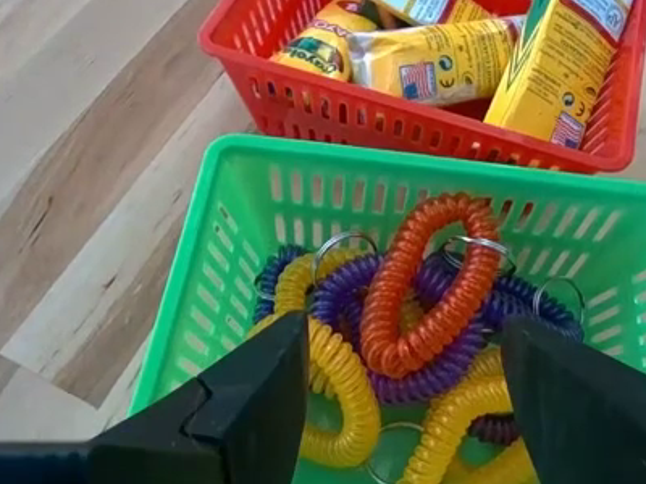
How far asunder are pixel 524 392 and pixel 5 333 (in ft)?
0.60

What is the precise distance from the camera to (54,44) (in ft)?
0.87

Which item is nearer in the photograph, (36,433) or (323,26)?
(36,433)

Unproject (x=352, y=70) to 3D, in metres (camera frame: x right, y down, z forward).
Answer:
(0.012, -0.066, 0.201)

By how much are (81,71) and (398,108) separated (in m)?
0.16

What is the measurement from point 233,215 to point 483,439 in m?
0.11

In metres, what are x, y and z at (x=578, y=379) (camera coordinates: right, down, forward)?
(0.037, 0.020, 0.073)

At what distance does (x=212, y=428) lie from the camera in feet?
0.20

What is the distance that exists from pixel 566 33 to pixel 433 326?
0.409 ft

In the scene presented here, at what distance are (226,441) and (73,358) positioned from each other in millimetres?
153

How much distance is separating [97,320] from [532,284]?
0.16 m

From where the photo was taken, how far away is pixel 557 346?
8.4 centimetres

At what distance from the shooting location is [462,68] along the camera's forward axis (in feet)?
0.64

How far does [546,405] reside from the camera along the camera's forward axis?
8.3 cm

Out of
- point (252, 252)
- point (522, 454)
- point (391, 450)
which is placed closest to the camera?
point (522, 454)

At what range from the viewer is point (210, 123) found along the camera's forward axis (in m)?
0.24

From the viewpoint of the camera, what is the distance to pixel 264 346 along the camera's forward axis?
8.8 centimetres

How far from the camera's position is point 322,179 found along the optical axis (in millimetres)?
173

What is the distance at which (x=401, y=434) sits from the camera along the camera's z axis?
6.88 inches

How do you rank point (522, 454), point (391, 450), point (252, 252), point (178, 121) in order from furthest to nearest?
point (178, 121) > point (252, 252) > point (391, 450) > point (522, 454)

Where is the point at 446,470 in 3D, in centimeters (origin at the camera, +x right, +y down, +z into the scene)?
(3.8, 7.0, 15.6)

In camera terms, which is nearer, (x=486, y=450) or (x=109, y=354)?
(x=486, y=450)

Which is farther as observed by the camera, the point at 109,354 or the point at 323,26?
the point at 323,26
